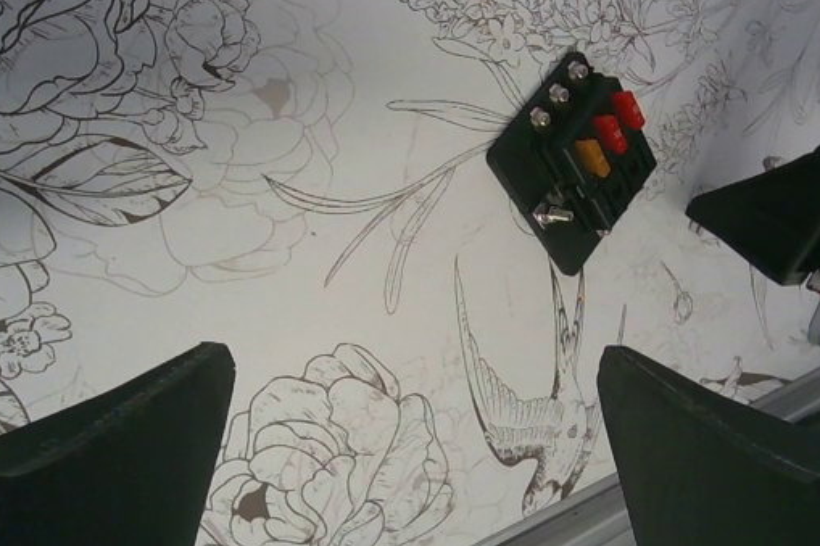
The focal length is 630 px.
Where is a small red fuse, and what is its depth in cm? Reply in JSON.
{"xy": [625, 108], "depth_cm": 28.0}
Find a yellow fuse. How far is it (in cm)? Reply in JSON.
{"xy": [590, 153], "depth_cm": 27.2}
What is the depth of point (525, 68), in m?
0.276
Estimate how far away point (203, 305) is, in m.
0.216
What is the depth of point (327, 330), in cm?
24.8
